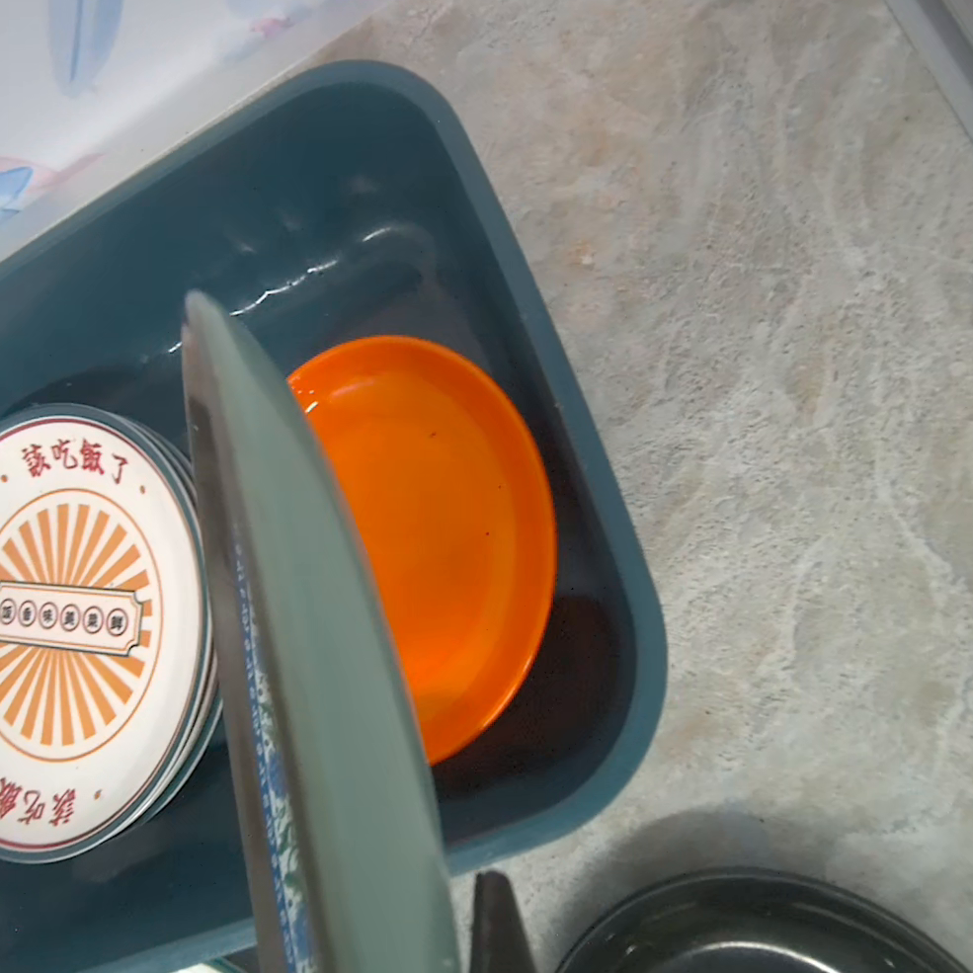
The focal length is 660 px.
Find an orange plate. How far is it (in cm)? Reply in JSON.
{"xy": [421, 433], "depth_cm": 25.0}
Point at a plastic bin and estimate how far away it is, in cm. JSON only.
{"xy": [328, 214], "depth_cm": 27.5}
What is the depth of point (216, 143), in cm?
24.1
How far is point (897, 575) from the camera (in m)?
0.227
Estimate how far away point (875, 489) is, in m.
0.231
